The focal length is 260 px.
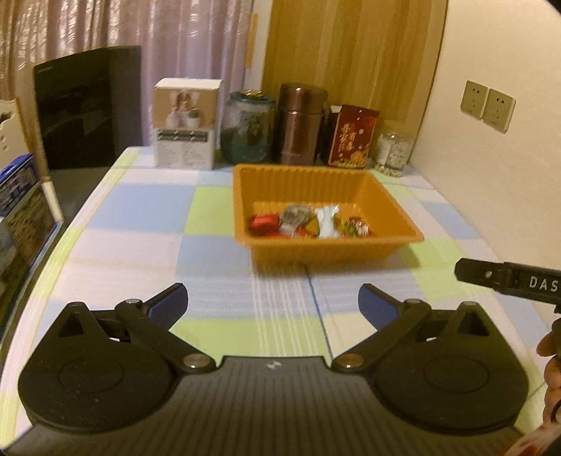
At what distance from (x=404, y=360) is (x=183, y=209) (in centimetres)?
42.6

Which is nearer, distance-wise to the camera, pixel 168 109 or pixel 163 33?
pixel 168 109

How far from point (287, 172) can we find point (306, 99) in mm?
193

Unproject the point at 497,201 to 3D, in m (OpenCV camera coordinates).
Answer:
(0.519, -0.049, 0.442)

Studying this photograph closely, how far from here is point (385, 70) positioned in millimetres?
584

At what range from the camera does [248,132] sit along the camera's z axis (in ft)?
1.78

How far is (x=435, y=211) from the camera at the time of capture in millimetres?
553

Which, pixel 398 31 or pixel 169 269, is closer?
pixel 169 269

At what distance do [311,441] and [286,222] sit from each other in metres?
0.38

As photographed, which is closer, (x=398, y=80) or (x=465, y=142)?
(x=465, y=142)

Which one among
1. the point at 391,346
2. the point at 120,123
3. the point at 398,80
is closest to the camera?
the point at 391,346

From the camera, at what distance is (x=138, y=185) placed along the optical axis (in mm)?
473

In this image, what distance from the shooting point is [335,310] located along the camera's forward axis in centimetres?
31.1

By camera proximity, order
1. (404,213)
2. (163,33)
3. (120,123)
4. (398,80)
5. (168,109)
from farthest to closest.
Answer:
(163,33) → (120,123) → (398,80) → (168,109) → (404,213)

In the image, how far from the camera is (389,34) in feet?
1.70

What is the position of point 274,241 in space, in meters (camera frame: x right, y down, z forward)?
(0.001, 0.022, 0.305)

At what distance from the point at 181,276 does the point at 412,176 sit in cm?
68.9

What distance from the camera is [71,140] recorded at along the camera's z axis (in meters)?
0.62

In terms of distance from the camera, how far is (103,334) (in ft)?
0.21

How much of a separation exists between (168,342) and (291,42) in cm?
65.5

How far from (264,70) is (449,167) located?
0.55 meters

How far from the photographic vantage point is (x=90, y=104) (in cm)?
57.1

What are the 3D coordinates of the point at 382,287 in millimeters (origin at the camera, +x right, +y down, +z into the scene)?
(157, 94, 347)
